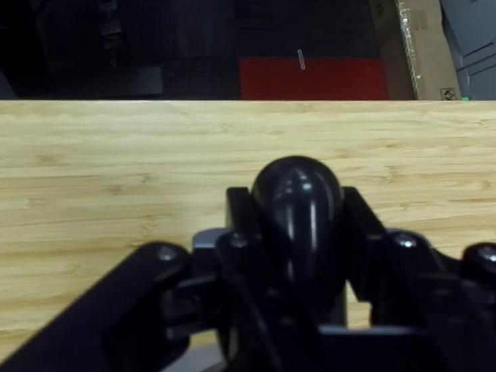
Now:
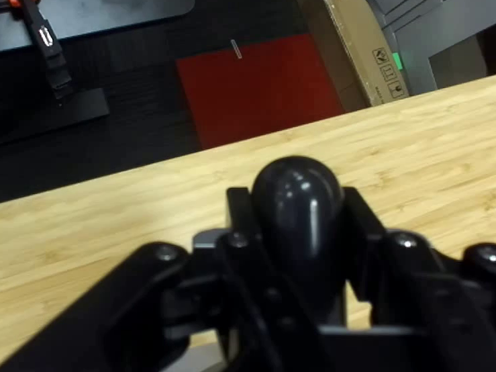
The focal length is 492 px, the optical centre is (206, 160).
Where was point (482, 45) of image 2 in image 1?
out of view
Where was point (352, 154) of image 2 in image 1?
[367, 141]
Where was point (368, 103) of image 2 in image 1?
hidden
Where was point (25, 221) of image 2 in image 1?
[30, 122]
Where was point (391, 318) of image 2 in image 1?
on the gripper
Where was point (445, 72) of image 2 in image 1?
out of view
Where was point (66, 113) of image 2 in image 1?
[122, 84]
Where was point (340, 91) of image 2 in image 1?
hidden
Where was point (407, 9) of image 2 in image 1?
[487, 54]
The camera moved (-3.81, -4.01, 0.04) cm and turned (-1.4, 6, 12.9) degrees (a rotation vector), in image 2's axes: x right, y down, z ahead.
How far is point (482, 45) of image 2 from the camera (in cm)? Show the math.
Match in image 1: out of view, so can't triangulate
Depth by eye ~ 143.0 cm
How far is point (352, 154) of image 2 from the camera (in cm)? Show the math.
Match in image 1: (367, 141)
Lens distortion: small
Corrected for the turn = (367, 141) rotated by (1.4, -6, -12.9) degrees = (303, 101)
Disparity in y = 101 - 154 = -53 px
Pixels from centre = 101 - 160 = -59 px
Depth = (focal length * move down - pixels from centre * move ahead) / disparity = (492 * (-4.01) - (-59) * 0.04) / (-53) = (-1972.92 - (-2.36)) / (-53) = -1970.56 / (-53) = 37.2 cm
